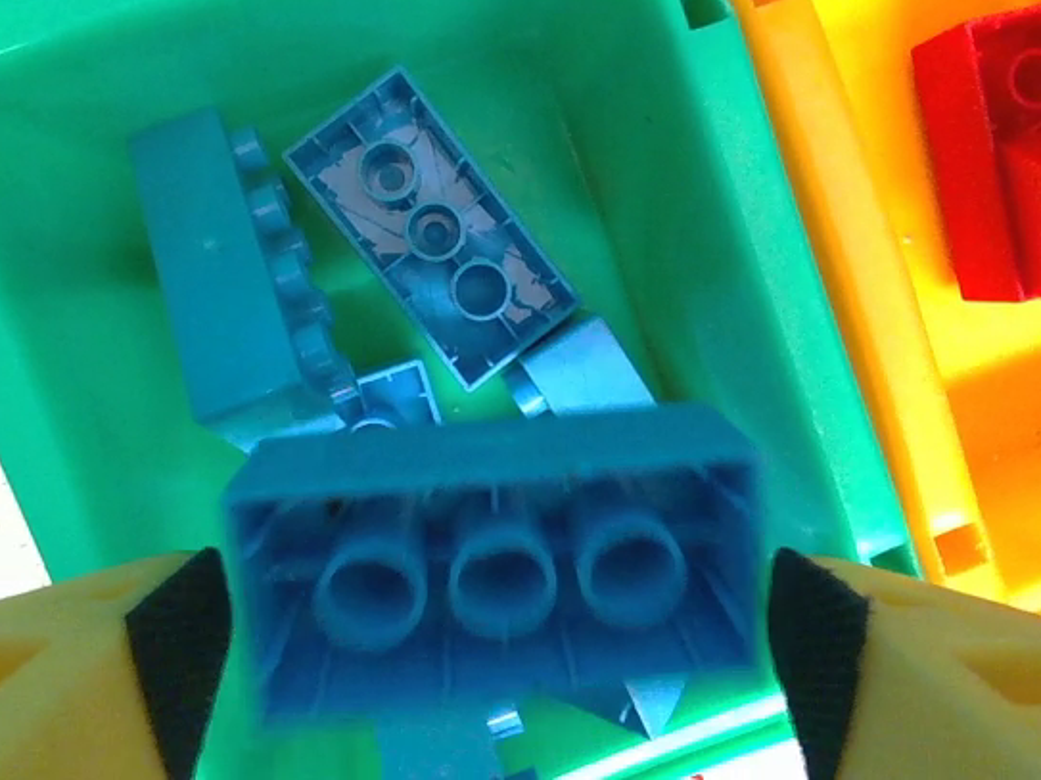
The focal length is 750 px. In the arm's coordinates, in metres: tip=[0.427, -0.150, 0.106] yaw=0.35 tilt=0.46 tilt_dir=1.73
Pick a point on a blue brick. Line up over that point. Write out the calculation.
Blue brick: pixel (489, 579)
Spot straight below the gripper: (498, 593)
Gap right in the picture ≈ -0.001 m
Gap up in the picture ≈ 0.000 m
Picture right, in the arm's axes = (cos(yaw), sin(yaw)) = (cos(0.35), sin(0.35)) = (0.939, 0.343)
Picture up, in the arm's axes = (-sin(yaw), cos(yaw)) = (-0.343, 0.939)
Move = gap right × picture right + gap up × picture up = -0.001 × (0.939, 0.343) + 0.000 × (-0.343, 0.939) = (-0.001, 0.000) m
Goal = tip + move = (0.427, -0.150) + (-0.001, 0.000) = (0.426, -0.150) m
Distance to move = √((-0.001)² + 0.000²) = 0.001 m
Lined up before the move (within 0.02 m)? 0.001 < 0.02, so yes
